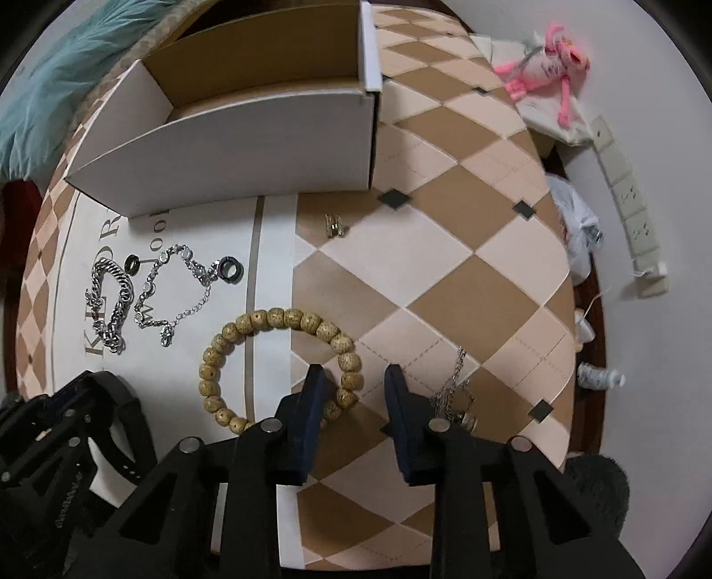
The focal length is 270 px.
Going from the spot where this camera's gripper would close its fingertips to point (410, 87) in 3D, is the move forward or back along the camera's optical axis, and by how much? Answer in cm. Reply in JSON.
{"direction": "forward", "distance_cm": 3.1}

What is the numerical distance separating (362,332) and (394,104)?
159 mm

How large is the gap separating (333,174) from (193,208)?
9.3 cm

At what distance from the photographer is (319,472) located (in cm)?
12.2

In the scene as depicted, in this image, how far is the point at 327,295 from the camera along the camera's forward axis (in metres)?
0.136

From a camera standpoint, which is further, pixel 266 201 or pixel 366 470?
pixel 266 201

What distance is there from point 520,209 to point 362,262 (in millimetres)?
108

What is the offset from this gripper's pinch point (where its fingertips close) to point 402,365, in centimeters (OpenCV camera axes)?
(2.2, -0.6, 0.1)

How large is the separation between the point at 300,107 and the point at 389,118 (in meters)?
0.099

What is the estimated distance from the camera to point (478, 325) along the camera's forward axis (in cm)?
13.2

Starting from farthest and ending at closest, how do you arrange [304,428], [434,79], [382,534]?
[434,79] → [382,534] → [304,428]

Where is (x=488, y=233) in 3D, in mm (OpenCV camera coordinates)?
(76, -40, 140)

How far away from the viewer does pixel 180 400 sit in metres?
0.128

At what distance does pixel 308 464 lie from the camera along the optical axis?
0.068 m

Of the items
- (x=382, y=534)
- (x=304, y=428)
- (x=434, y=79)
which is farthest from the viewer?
(x=434, y=79)

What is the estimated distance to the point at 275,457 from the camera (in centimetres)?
6.6

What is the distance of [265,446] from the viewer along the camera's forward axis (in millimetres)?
66

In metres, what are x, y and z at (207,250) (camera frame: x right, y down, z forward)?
(-0.085, -0.030, 0.141)

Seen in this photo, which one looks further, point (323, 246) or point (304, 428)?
point (323, 246)

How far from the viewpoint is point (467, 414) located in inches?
4.91

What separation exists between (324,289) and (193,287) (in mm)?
77

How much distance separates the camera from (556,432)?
0.120 m

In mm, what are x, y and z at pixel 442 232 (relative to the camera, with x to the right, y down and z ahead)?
(48, -38, 140)

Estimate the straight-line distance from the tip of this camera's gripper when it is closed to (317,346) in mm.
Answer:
25

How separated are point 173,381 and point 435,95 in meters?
0.265

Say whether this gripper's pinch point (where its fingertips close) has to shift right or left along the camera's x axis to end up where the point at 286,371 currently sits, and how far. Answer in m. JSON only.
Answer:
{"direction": "left", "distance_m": 0.035}

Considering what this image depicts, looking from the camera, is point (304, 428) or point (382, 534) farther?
point (382, 534)
